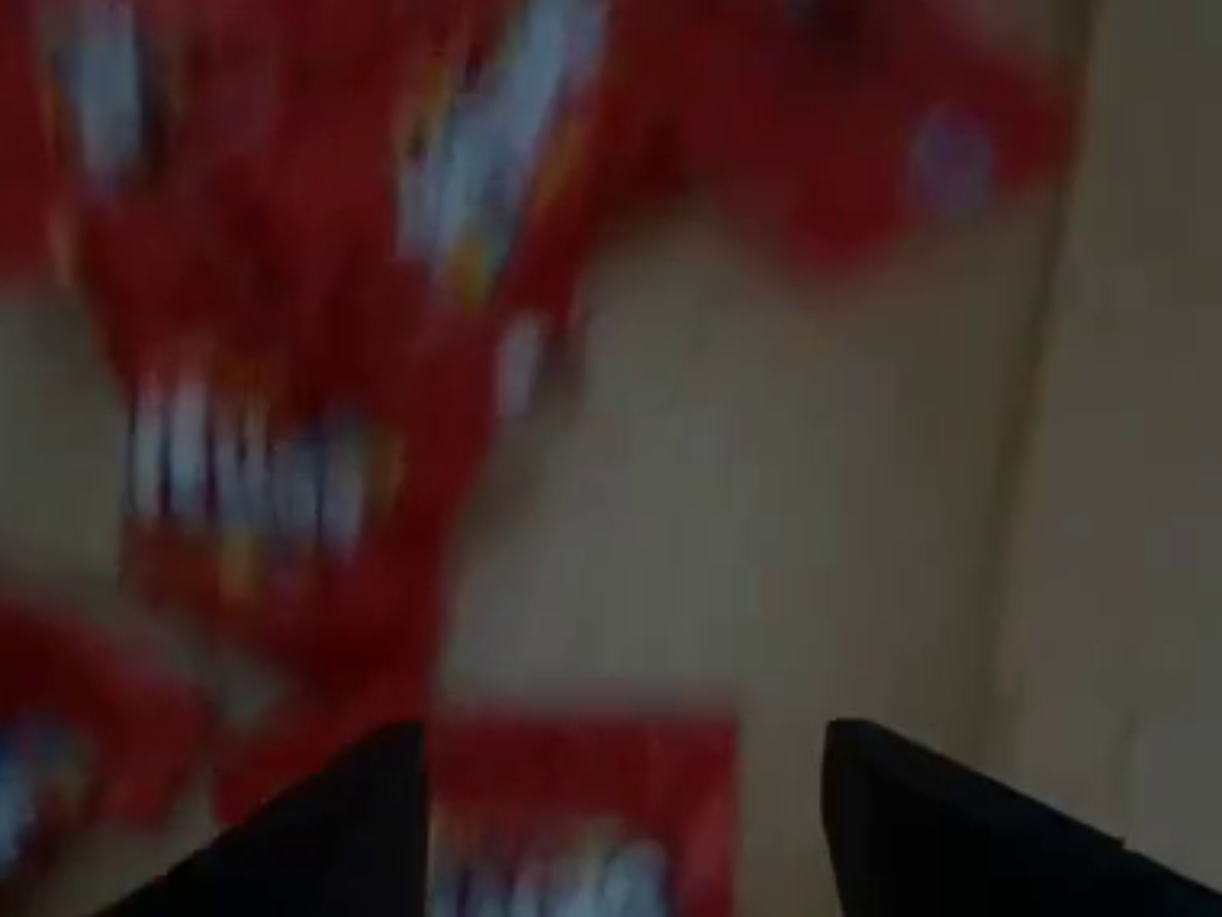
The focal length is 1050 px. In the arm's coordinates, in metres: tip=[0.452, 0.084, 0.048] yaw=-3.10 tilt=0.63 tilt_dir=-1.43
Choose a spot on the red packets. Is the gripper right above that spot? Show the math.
Red packets: at (577, 886)
Spot straight below the gripper: (631, 797)
Gap right in the picture ≈ -0.008 m
Gap up in the picture ≈ -0.013 m
Picture right, in the arm's axes = (cos(yaw), sin(yaw)) = (cos(-3.10), sin(-3.10)) = (-0.999, -0.042)
Picture up, in the arm's axes = (-sin(yaw), cos(yaw)) = (0.042, -0.999)
Move = gap right × picture right + gap up × picture up = -0.008 × (-0.999, -0.042) + (-0.013) × (0.042, -0.999) = (0.007, 0.013) m
Goal = tip + move = (0.452, 0.084) + (0.007, 0.013) = (0.459, 0.097) m
Length of the move = √(0.007² + 0.013²) = 0.015 m
Lined up (within 0.02 m)? 0.015 < 0.02, so yes
